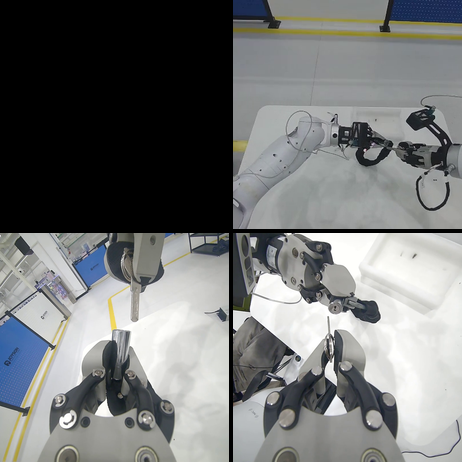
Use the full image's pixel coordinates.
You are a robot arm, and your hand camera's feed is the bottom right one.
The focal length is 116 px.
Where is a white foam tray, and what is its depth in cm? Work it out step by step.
Position in the image: (397, 288)
Opposite edges: (395, 299), (430, 233)
Apparent span = √((430 - 395)² + (299 - 233)²) = 75 px
True span ≈ 20.1 cm
Distance = focal length · true span / apparent span = 116 · 20.1 / 75 = 31.1 cm
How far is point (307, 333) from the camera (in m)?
0.498
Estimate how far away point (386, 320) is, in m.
0.382
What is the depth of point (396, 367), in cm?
37.9
